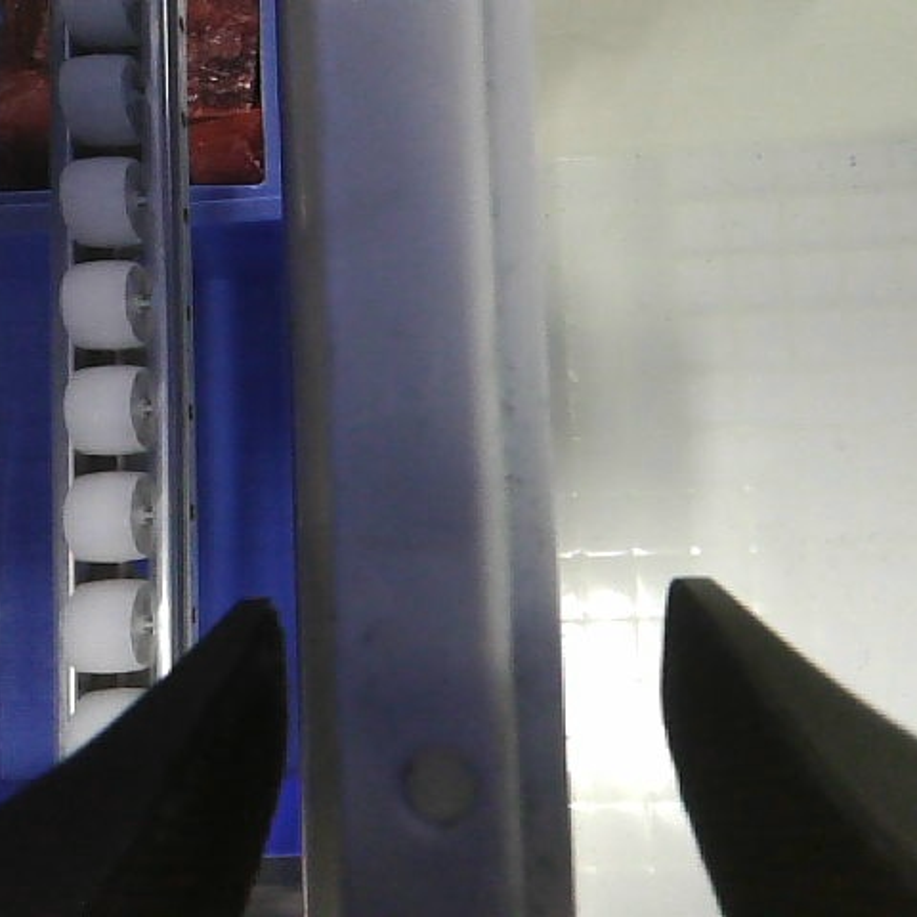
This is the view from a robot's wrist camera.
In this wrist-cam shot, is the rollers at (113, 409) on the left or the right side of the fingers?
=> Left
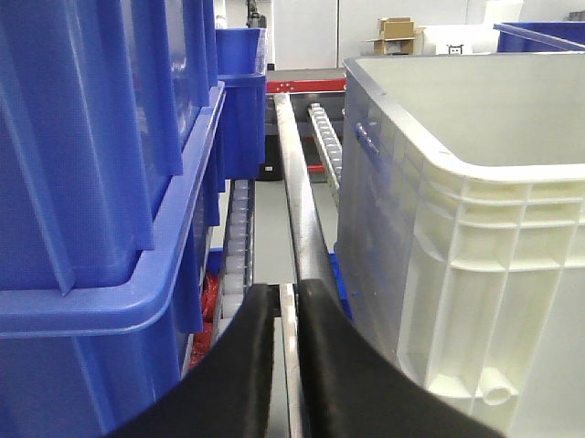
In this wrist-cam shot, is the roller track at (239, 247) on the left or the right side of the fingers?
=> Left
